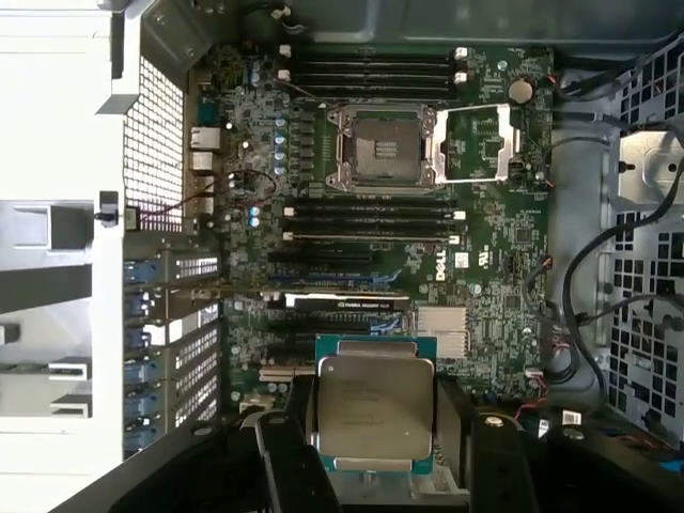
Compute the norm of the vector from pixel (x=289, y=232) to the cpu at (x=374, y=404). 8.6 in.
At what distance from the camera does the cpu at (x=374, y=404) appear? 6.2 in.
Tell me the distance from the viewpoint to the green motherboard at (x=502, y=267). 14.6 in.
Which one is more in the foreground, pixel (x=535, y=451) or pixel (x=315, y=104)? Pixel (x=535, y=451).
How much more remote from the camera is pixel (x=151, y=49) than pixel (x=126, y=182)? 1.4 in.
distance from camera to pixel (x=544, y=407)? 13.4 in.
